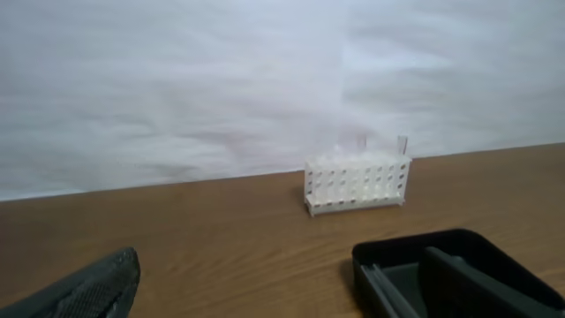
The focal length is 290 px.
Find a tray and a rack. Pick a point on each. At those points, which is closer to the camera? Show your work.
Tray: at (415, 243), depth ≈ 37.4 cm
Rack: at (357, 184), depth ≈ 49.3 cm
Comparison: 37.4 < 49.3
Closer to the camera: tray
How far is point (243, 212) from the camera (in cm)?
51.7
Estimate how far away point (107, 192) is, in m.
0.595
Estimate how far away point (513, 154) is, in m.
0.744
